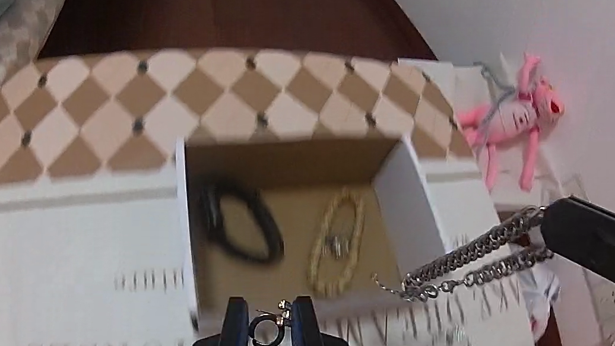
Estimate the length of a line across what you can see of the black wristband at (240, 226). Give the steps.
Physical size ≈ 7.2 cm
Opposite edges: (220, 180), (256, 263)
Apparent size = √((256 − 220)² + (263 − 180)²) = 90 px
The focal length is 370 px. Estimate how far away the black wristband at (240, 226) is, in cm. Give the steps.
Distance = focal length × physical size ÷ apparent size = 370 × 7.2 ÷ 90 = 29.6 cm
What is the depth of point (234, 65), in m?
0.386
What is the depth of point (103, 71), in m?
0.356
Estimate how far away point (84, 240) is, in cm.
27.2
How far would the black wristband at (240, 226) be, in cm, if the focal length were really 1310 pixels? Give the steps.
Distance = focal length × physical size ÷ apparent size = 1310 × 7.2 ÷ 90 = 104.8 cm
